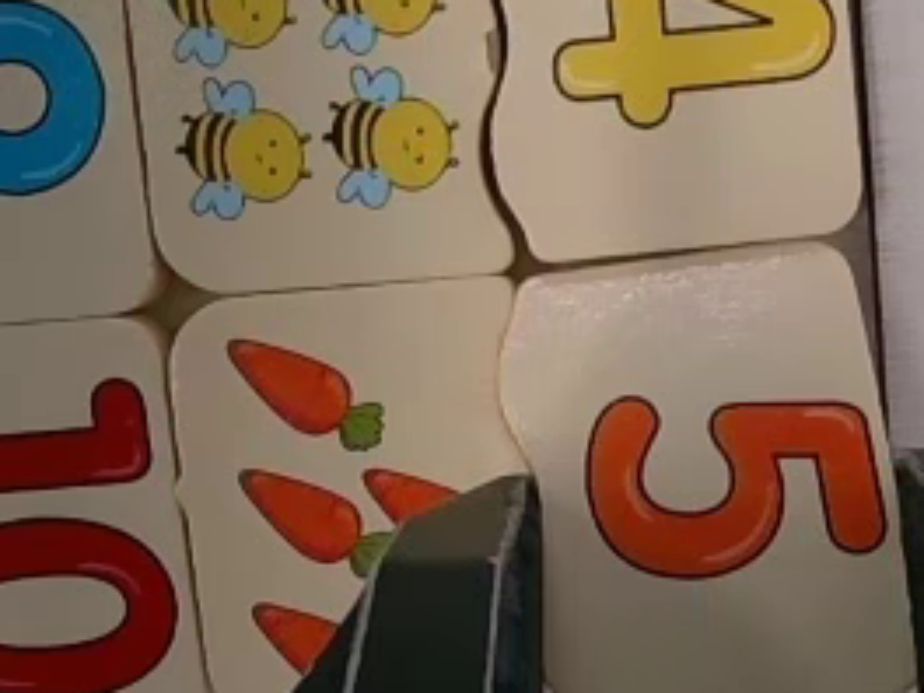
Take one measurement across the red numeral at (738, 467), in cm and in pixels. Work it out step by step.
Actual size ≈ 1.3 cm
Edges: (735, 570), (741, 406)
Size in pixels = √((741 - 735)² + (570 - 406)²) = 164 px
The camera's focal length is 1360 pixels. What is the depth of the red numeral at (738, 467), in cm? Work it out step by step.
Distance = focal length × actual size / size in pixels = 1360 × 1.3 / 164 = 10.8 cm
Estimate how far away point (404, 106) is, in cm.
10.4
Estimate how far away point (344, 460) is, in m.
0.109
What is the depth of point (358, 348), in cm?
10.7
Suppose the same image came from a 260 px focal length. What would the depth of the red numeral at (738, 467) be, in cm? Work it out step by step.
Distance = focal length × actual size / size in pixels = 260 × 1.3 / 164 = 2.1 cm
